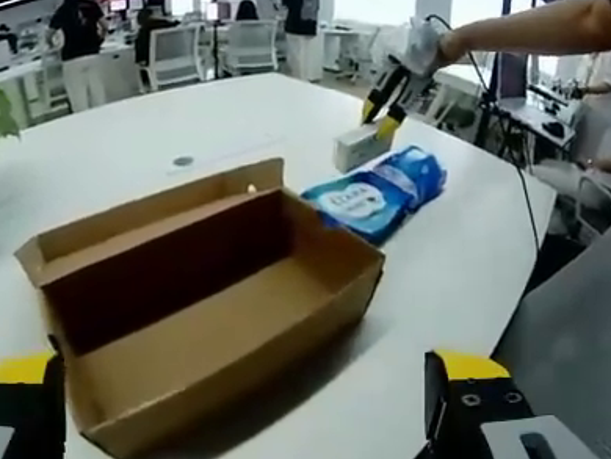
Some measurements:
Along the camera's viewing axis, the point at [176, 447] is 0.222 m out.
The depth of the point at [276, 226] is 0.404 m.
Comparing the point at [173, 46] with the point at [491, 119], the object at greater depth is the point at [173, 46].
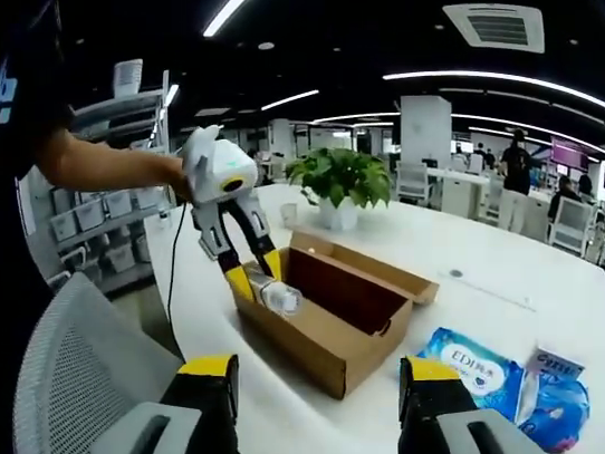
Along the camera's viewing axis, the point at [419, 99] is 4.529 m out.
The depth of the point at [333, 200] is 0.707 m.
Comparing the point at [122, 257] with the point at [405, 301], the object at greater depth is the point at [122, 257].
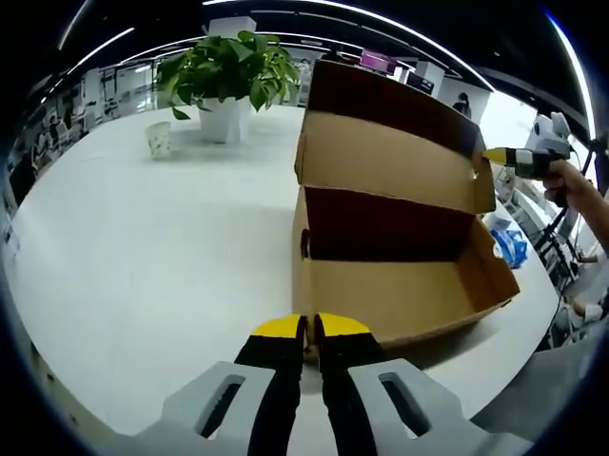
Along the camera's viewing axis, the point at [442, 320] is 0.201 m out.
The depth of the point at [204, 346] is 0.150 m.
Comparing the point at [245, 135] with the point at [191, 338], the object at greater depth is the point at [245, 135].
